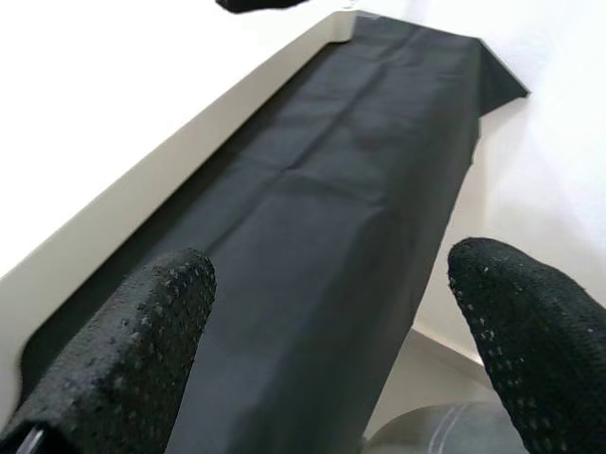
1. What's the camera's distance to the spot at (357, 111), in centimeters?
37.1 centimeters
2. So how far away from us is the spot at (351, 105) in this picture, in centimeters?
37.8 centimeters
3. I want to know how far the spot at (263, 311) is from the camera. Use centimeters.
21.3 centimeters
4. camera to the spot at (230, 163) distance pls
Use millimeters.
295 millimeters
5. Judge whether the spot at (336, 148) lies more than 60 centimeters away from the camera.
No
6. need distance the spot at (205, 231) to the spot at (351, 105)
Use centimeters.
20.8 centimeters
